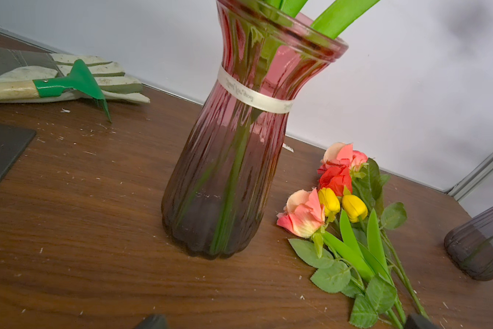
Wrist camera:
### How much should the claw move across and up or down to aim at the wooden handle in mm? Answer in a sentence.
In its own frame, the gripper should go toward the wooden handle by 300 millimetres to the left and 51 millimetres up.

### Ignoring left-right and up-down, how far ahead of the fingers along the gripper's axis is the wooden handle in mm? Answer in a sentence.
Ignoring sideways offset, the wooden handle is ahead of the fingertips along the gripper's pointing direction by 223 millimetres.

